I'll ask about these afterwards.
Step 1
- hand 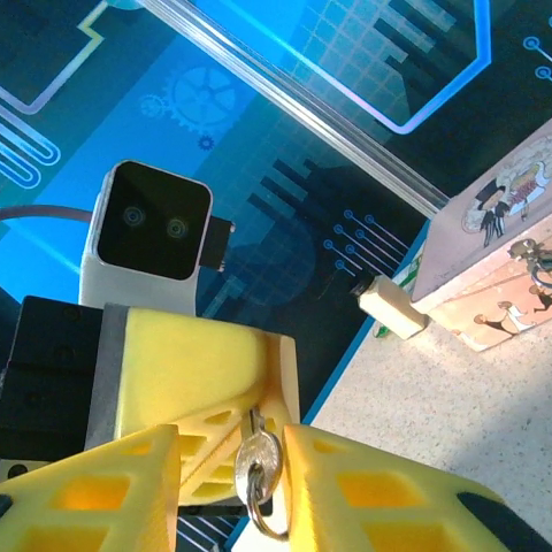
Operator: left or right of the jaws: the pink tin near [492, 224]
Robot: Right.
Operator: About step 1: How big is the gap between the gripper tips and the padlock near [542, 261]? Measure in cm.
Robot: 38.0 centimetres.
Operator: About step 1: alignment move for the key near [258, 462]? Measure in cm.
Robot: Right: 0.6 centimetres, down: 0.2 centimetres.
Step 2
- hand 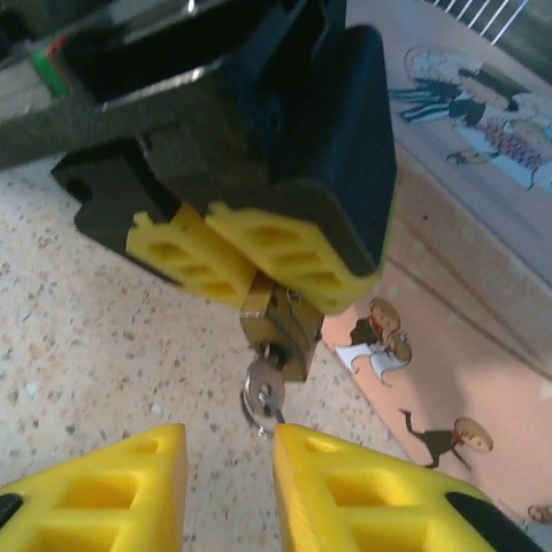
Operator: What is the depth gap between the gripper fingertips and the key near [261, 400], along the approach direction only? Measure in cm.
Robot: 2.2 centimetres.
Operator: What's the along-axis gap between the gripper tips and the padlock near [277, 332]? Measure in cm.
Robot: 2.6 centimetres.
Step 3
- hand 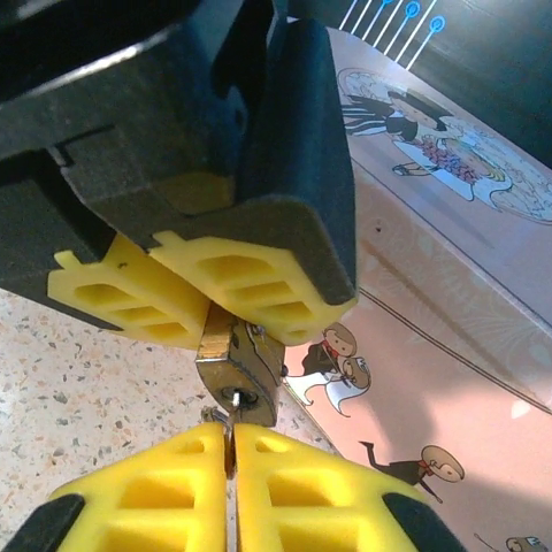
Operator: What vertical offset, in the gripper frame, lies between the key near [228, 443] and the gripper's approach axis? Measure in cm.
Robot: Up: 1.1 centimetres.
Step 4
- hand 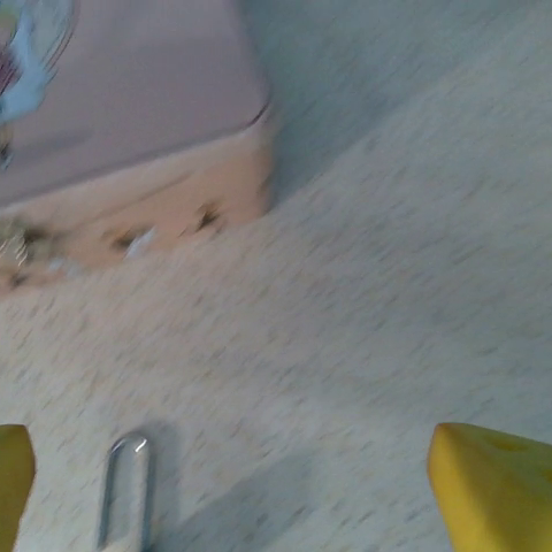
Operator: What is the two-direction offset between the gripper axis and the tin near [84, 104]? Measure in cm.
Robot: Left: 5.9 centimetres, up: 5.6 centimetres.
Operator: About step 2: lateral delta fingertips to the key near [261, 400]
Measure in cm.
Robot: Right: 0.8 centimetres.
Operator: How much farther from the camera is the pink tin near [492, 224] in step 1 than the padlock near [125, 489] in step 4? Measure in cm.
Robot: 19.9 centimetres.
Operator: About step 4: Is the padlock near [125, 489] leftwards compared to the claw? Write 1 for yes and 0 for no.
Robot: 1
